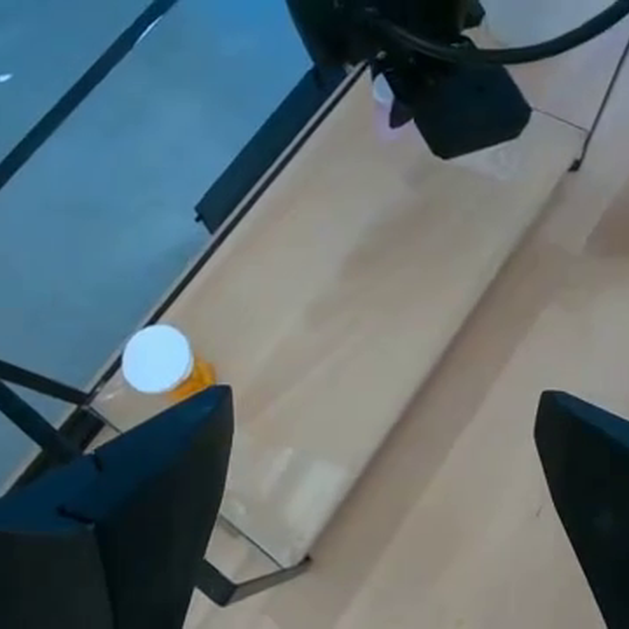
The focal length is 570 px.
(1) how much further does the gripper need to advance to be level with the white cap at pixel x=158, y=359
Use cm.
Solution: 24.0 centimetres
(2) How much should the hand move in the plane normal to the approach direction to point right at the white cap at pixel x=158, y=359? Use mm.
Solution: 126 millimetres left, 93 millimetres down
